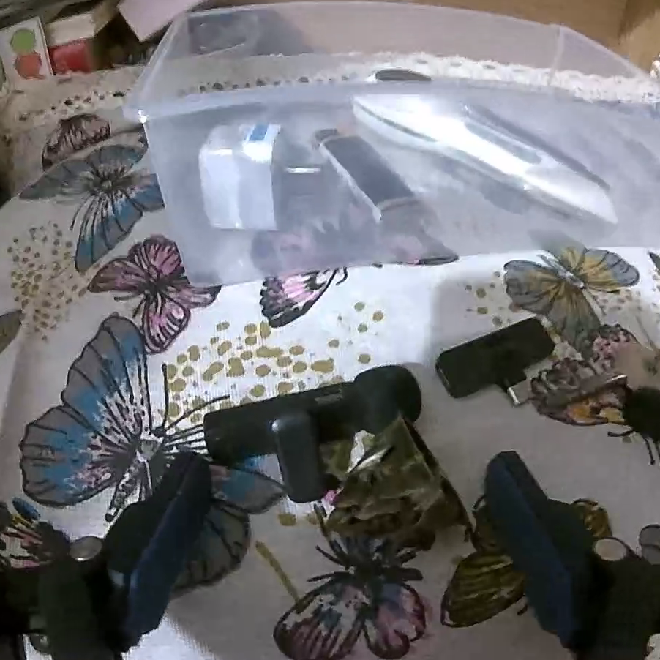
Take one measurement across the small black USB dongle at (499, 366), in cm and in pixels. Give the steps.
Real span ≈ 2.4 cm
Edges: (486, 334), (513, 402)
Span in pixels = √((513 - 486)² + (402 - 334)²) = 73 px
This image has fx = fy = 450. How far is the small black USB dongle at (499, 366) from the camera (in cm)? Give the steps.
Distance = focal length × real span / span in pixels = 450 × 2.4 / 73 = 14.8 cm
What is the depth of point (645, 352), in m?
0.154
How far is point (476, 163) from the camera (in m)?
0.138
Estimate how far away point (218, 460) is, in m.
0.118
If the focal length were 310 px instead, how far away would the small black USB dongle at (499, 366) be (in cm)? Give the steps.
Distance = focal length × real span / span in pixels = 310 × 2.4 / 73 = 10.2 cm
